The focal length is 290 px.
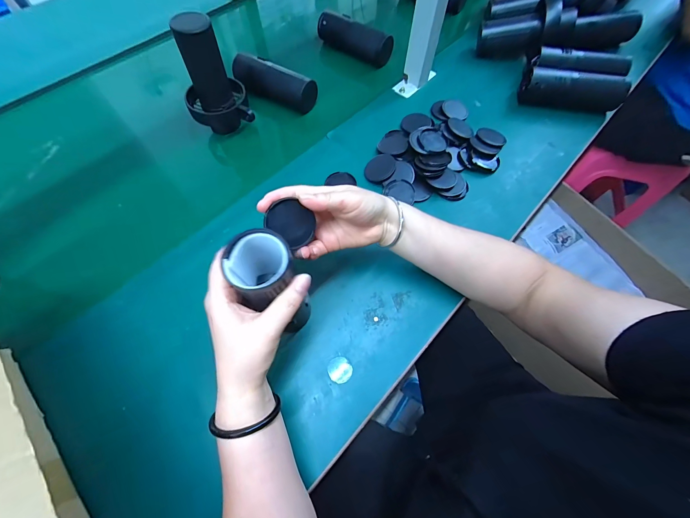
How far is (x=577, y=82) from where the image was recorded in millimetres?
505

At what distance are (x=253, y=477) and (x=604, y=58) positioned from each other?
2.805ft

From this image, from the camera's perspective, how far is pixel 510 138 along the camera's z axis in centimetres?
50.8

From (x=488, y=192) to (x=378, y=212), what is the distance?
0.827 ft

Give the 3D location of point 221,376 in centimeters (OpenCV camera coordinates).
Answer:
(-10.4, 9.9, 24.5)

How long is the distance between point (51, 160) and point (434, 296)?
678mm

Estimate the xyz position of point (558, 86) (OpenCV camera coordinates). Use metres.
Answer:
(0.378, -0.306, 0.515)

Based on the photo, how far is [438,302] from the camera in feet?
1.270

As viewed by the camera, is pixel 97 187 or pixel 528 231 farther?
pixel 528 231

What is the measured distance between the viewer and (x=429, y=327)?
1.235ft

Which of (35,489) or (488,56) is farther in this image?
(488,56)

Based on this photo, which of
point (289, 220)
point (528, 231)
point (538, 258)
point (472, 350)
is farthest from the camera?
point (528, 231)

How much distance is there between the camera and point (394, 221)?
33.7 centimetres

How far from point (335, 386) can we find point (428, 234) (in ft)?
0.686

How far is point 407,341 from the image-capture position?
0.368m

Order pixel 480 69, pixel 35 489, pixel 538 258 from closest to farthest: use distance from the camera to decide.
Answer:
pixel 35 489
pixel 538 258
pixel 480 69

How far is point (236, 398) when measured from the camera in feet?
0.794

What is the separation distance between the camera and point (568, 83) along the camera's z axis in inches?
20.02

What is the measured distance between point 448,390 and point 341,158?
0.436m

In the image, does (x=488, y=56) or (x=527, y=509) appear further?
(x=488, y=56)

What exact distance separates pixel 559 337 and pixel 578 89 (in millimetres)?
480

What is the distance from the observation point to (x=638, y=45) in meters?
0.652

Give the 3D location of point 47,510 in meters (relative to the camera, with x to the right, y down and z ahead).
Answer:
(-0.173, 0.146, 0.168)
